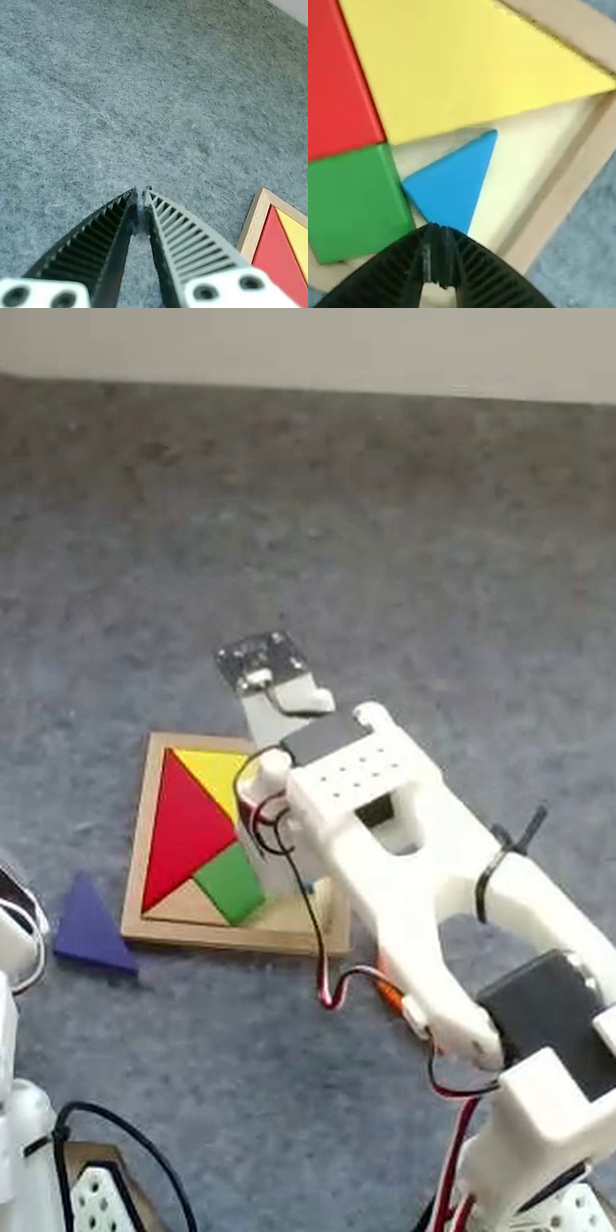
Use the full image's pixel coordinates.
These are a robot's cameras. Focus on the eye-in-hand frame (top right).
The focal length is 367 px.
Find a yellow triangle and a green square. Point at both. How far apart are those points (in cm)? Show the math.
Yellow triangle: at (455, 44), depth ≈ 10.2 cm
Green square: at (344, 203), depth ≈ 11.9 cm
Offset in the image plane ≈ 5.8 cm
Depth offset = 11.9 - 10.2 = 1.7 cm
Total distance = √(offset in the image plane² + depth offset²) = √(5.8² + 1.7²) = 6.0 cm
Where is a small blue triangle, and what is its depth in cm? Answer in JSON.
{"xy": [452, 183], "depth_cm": 11.8}
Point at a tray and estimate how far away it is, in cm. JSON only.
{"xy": [601, 145], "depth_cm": 11.3}
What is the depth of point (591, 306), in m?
0.143
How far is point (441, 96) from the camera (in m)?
0.106
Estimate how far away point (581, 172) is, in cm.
11.7
